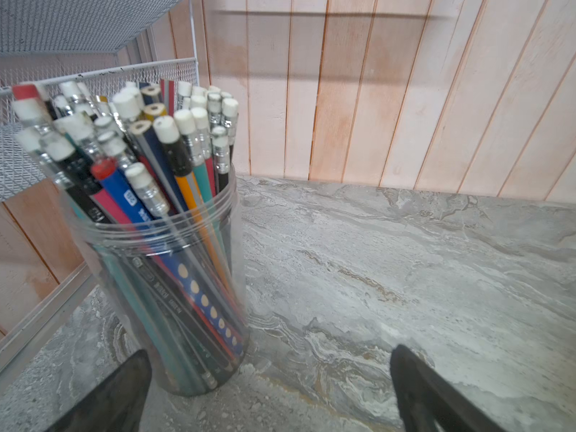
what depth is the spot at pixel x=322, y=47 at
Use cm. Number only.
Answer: 38.6
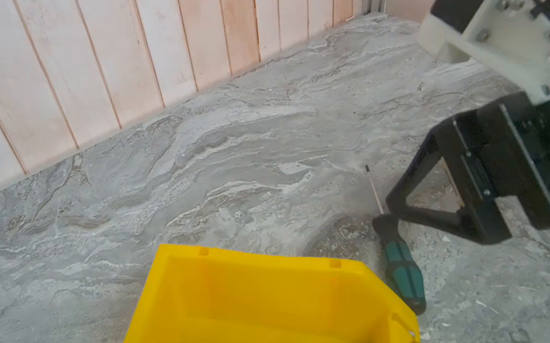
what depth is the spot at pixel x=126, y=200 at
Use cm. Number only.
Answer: 40.5
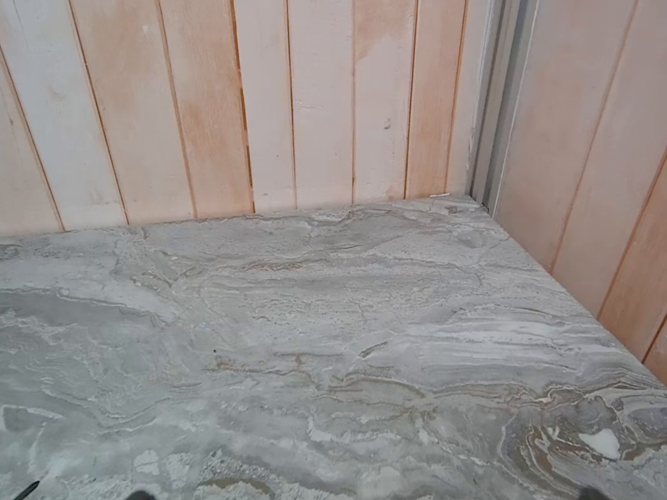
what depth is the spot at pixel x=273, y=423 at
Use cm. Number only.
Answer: 24.6
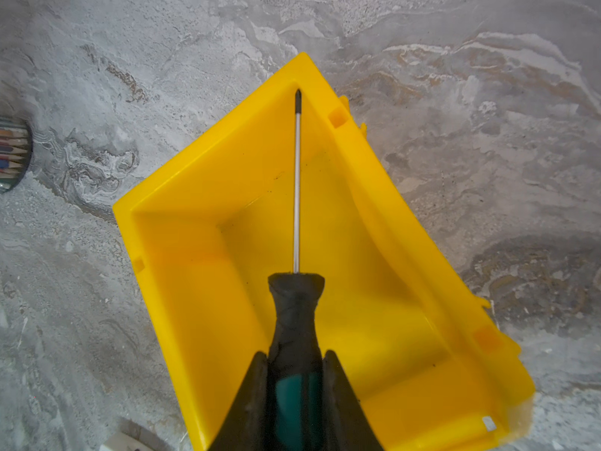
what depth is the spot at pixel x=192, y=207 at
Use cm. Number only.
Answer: 15.3
